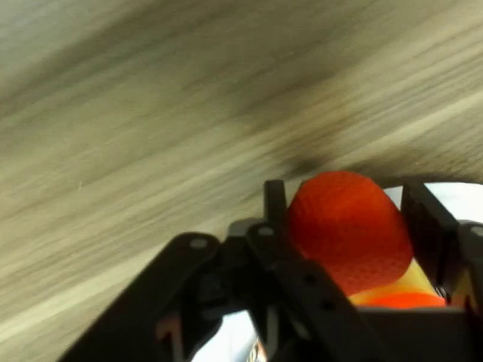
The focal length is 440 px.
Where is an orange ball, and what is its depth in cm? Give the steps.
Location: (344, 236)
Edge pixels: (301, 184), (401, 276)
Size in pixels = √((401 − 301)² + (276 − 184)²) = 136 px
Physical size ≈ 4.7 cm
Depth = focal length × physical size / size in pixels = 440 × 4.7 / 136 = 15.2 cm
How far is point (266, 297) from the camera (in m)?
0.106
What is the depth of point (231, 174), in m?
0.197
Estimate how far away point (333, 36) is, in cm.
16.9
